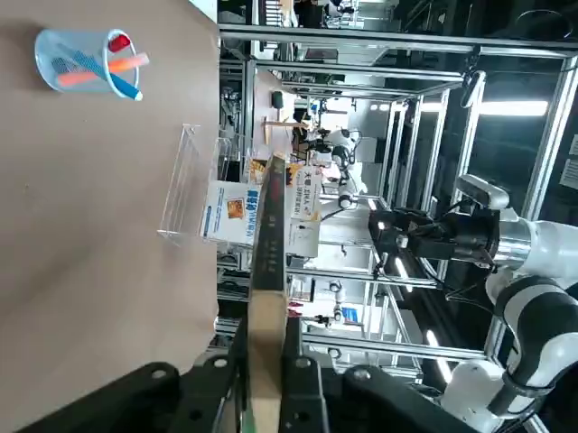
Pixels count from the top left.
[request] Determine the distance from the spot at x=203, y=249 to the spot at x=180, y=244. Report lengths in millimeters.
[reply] 221 mm
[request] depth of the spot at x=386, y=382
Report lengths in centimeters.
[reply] 9.8 cm
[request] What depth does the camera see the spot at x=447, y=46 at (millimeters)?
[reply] 1102 mm
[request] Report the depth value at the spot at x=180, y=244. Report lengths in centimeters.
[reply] 103.2 cm
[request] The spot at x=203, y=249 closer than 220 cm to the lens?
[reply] Yep
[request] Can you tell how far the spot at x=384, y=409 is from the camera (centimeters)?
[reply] 9.2 cm
